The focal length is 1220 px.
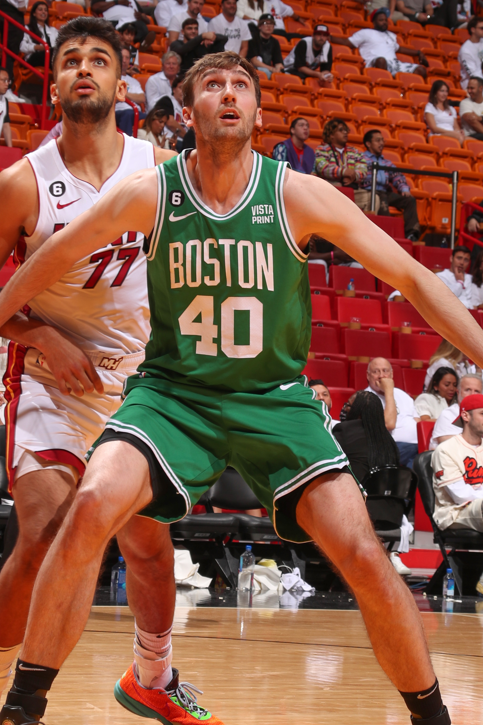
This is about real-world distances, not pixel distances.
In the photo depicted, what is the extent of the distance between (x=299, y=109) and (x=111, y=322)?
12.3 metres

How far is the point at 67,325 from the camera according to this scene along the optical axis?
350 cm

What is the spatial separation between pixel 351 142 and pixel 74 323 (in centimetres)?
1270

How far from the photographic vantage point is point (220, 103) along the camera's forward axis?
3.07 meters

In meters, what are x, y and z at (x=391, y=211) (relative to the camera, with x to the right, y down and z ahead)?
(1.80, -1.81, 14.70)

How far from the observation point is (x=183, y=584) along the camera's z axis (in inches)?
342

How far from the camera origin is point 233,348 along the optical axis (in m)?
3.00

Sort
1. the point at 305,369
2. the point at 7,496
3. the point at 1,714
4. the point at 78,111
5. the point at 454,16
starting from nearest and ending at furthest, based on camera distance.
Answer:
the point at 1,714, the point at 78,111, the point at 7,496, the point at 305,369, the point at 454,16

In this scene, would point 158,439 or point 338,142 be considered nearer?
point 158,439

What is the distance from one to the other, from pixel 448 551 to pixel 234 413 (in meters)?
6.70

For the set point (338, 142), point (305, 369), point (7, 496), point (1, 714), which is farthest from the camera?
point (338, 142)

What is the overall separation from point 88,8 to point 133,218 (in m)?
13.1

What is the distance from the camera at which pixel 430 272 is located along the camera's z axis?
9.30ft

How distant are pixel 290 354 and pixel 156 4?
13.9 meters

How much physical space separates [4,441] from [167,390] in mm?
5953

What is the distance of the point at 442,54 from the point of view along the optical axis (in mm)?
19093

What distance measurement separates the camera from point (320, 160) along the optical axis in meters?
13.6

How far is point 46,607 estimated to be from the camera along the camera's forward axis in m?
2.73

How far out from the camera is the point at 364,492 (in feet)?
27.3

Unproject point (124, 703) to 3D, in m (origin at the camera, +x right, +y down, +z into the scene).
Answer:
(-0.35, 1.01, 3.60)

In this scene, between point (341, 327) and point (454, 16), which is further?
point (454, 16)

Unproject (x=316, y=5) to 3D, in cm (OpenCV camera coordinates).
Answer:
(114, -542, 1861)

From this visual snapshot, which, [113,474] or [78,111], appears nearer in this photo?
[113,474]
